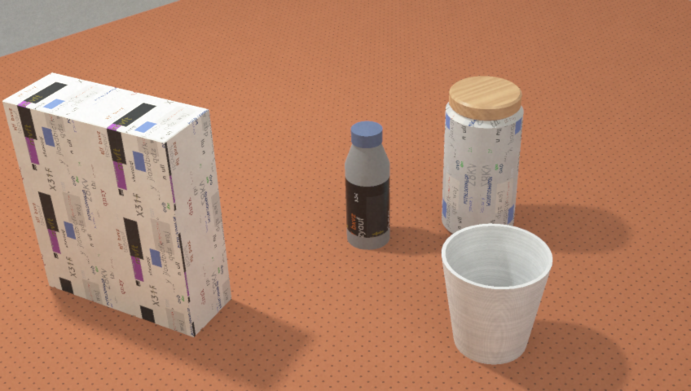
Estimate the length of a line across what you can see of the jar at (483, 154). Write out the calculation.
True size ≈ 7.1 cm
Edge pixels: (444, 153), (519, 156)
Apparent size = √((519 - 444)² + (156 - 153)²) = 75 px
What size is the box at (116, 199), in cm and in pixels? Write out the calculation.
True size ≈ 21.0 cm
Edge pixels: (103, 85), (130, 314)
Apparent size = √((130 - 103)² + (314 - 85)²) = 231 px
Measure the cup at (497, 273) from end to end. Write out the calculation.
True size ≈ 11.8 cm
Edge pixels: (497, 224), (497, 363)
Apparent size = 363 - 224 = 139 px
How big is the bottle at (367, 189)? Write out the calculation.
True size ≈ 13.1 cm
Edge pixels: (367, 121), (367, 249)
Apparent size = 249 - 121 = 128 px
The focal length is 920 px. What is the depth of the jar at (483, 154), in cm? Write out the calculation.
Distance from the camera = focal length × true size / apparent size = 920 × 7.1 / 75 = 87.1 cm
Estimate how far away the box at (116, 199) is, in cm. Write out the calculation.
Distance from the camera = focal length × true size / apparent size = 920 × 21.0 / 231 = 83.6 cm
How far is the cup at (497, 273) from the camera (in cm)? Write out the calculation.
Distance from the camera = focal length × true size / apparent size = 920 × 11.8 / 139 = 78.1 cm
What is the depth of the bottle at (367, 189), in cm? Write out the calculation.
Distance from the camera = focal length × true size / apparent size = 920 × 13.1 / 128 = 94.2 cm
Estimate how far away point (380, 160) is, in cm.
87.7
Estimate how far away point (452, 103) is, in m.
0.867
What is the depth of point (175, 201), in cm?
74.4
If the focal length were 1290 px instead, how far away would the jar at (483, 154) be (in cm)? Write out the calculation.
Distance from the camera = focal length × true size / apparent size = 1290 × 7.1 / 75 = 122.1 cm
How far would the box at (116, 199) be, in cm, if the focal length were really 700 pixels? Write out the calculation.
Distance from the camera = focal length × true size / apparent size = 700 × 21.0 / 231 = 63.6 cm
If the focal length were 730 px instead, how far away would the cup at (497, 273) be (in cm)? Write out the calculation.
Distance from the camera = focal length × true size / apparent size = 730 × 11.8 / 139 = 62.0 cm
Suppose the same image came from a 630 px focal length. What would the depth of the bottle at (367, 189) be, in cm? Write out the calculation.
Distance from the camera = focal length × true size / apparent size = 630 × 13.1 / 128 = 64.5 cm
